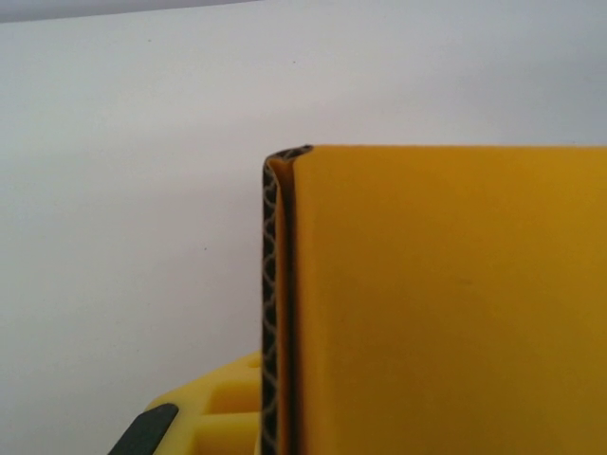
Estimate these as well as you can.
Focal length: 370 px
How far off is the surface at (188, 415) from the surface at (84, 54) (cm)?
34.9 cm.
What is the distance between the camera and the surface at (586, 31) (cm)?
37.4 cm.
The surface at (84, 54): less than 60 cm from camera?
Yes.
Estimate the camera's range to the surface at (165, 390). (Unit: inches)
7.1 in.
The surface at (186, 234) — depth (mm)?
227 mm.
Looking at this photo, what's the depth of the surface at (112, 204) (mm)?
236 mm.
